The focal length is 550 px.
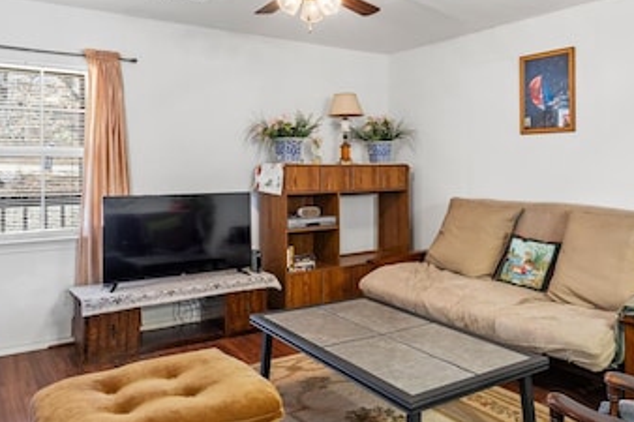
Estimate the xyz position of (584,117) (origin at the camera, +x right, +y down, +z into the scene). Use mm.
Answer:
(1882, -660, 3570)

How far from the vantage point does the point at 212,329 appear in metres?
4.57

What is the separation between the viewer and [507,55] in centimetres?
413

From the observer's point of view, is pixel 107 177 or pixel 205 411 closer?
pixel 205 411

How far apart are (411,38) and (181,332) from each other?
3.06 meters

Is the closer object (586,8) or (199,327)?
(586,8)

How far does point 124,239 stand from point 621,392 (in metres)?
3.38

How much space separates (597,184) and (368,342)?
6.72 ft

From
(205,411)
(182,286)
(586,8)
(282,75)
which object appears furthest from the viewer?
(282,75)

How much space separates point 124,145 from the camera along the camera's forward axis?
434cm

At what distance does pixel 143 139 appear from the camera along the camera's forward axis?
4505mm

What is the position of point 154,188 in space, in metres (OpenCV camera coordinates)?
(-1.22, -0.20, 4.58)

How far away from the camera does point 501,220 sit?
13.1 feet

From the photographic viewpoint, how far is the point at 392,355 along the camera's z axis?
249 cm

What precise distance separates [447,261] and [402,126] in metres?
1.70

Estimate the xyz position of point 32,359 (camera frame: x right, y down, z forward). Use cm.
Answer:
(-183, 96, 415)

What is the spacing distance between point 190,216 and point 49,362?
4.15ft

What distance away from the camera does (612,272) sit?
303 cm

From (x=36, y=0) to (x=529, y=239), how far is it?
12.6 ft

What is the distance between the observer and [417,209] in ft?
17.0

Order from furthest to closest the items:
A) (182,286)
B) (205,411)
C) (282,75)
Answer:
(282,75)
(182,286)
(205,411)

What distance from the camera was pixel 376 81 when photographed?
5.51 m
